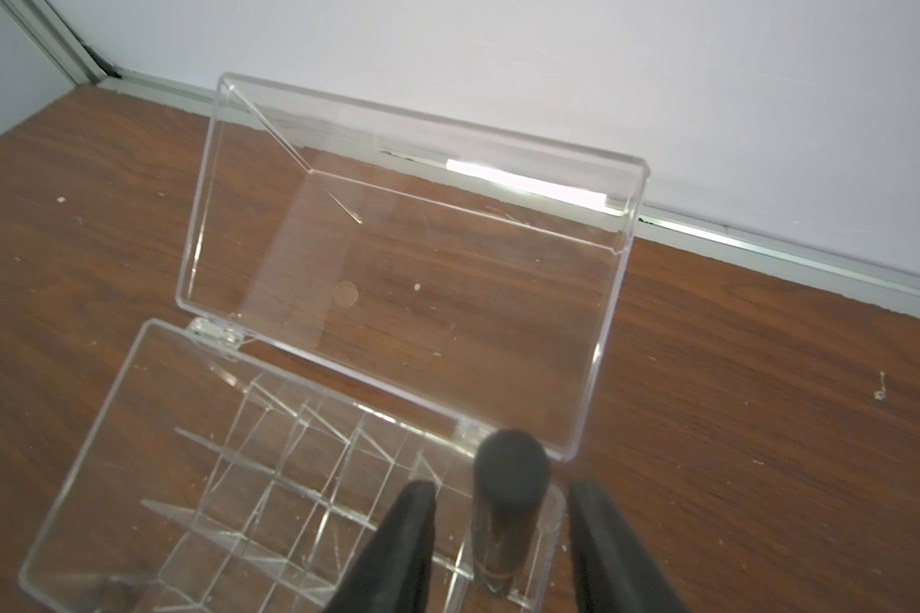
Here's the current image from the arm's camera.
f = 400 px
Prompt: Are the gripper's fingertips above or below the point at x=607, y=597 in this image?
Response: Above.

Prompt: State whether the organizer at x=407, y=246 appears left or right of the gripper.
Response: Left.

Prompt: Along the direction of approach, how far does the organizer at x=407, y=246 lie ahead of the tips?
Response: 23.5 centimeters.

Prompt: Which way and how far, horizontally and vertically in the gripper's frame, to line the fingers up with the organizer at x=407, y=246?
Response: Left 6.3 centimeters, down 4.0 centimeters.

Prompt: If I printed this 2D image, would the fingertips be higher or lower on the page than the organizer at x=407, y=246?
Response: Lower.

